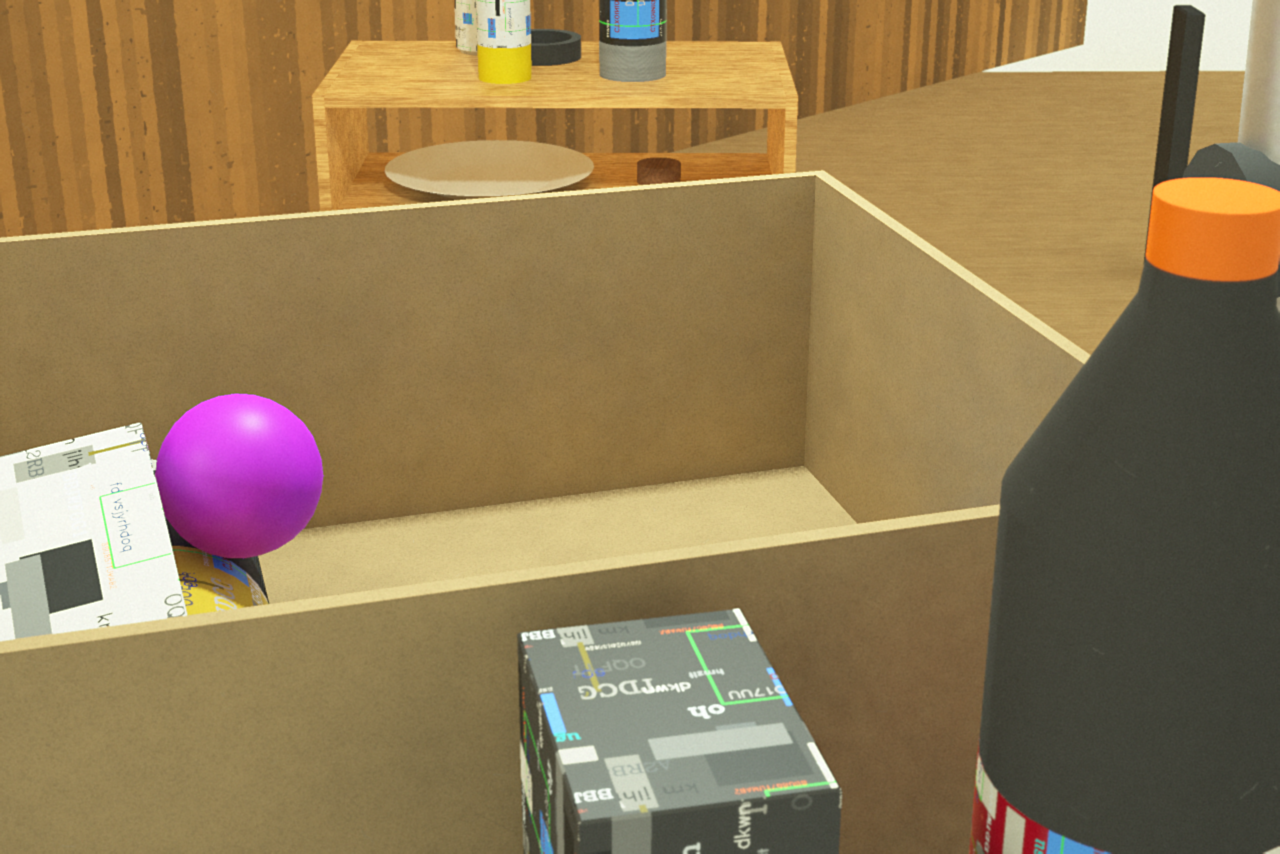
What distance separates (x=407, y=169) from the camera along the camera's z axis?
7.221 ft

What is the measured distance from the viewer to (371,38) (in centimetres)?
379.7

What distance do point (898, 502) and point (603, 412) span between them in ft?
0.558

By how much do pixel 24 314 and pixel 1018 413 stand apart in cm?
46.3

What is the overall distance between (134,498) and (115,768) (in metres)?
0.179

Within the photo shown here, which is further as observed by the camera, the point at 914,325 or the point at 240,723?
the point at 914,325

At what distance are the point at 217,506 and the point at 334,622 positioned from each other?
7.73 inches

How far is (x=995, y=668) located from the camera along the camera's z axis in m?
0.473

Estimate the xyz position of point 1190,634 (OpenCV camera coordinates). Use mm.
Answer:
(127, 48, 426)

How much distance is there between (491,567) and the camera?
91.8cm

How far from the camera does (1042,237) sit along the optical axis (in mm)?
3900

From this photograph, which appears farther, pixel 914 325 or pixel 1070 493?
pixel 914 325

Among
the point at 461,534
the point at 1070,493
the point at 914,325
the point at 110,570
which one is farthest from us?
the point at 461,534

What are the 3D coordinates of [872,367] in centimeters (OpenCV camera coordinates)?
(11.6, -3.0, 92.0)

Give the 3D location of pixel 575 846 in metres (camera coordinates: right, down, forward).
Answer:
(-0.016, 0.103, 0.454)

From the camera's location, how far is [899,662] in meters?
0.605

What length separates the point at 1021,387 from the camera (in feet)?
2.524

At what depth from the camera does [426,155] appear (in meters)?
2.251

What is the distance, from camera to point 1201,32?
11.313 feet

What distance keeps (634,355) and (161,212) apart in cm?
277.4

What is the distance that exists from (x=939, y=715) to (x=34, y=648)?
0.291 metres

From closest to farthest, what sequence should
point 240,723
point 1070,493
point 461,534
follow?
1. point 1070,493
2. point 240,723
3. point 461,534
